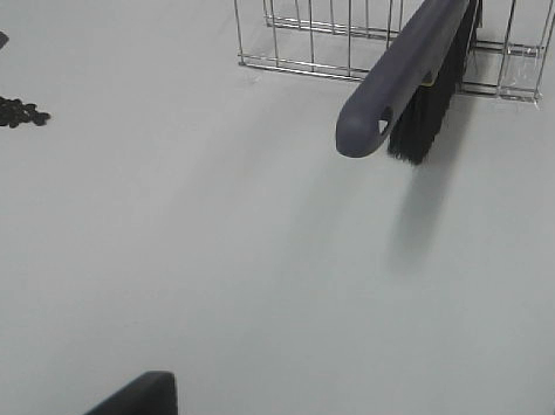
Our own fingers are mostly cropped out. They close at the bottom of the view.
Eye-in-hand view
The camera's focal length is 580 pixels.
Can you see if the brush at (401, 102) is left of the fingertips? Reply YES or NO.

NO

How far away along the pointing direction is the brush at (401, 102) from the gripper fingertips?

251 millimeters

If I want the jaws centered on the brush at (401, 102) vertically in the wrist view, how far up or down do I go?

up by 36 millimeters

